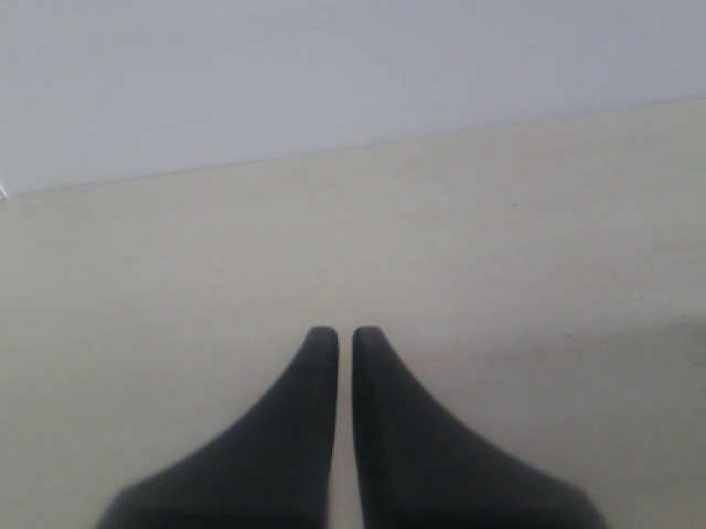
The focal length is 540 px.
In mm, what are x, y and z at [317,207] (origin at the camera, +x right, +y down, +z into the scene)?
(-35, -33, 559)

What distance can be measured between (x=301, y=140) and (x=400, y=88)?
13.2 centimetres

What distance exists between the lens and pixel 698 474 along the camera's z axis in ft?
0.892

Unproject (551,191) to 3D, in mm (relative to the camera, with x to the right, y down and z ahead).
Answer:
(191, -47, 519)

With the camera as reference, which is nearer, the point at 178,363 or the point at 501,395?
the point at 501,395

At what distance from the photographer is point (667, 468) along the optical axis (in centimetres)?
27.6

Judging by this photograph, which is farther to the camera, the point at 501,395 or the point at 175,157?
the point at 175,157

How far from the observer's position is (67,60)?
585 mm

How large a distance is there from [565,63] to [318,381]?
0.623 m

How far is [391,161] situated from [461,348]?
0.308 metres

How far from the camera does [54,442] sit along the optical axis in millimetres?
349

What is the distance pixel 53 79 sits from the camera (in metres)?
0.597

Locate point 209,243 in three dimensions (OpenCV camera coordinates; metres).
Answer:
(-0.138, 0.003, 0.530)

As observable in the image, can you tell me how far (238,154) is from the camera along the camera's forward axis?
2.172ft

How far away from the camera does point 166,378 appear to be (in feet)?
1.256

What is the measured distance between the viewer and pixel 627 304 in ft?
1.242

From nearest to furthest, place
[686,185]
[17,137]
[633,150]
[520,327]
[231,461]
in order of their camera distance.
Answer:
[231,461]
[520,327]
[686,185]
[633,150]
[17,137]

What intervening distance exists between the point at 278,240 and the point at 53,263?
0.225 m

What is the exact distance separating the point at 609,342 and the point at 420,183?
269 millimetres

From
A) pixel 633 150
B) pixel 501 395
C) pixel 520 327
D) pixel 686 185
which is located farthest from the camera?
pixel 633 150

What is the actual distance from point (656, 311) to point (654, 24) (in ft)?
1.248

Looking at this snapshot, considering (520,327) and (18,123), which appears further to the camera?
(18,123)

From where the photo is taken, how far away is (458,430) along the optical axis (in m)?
0.071
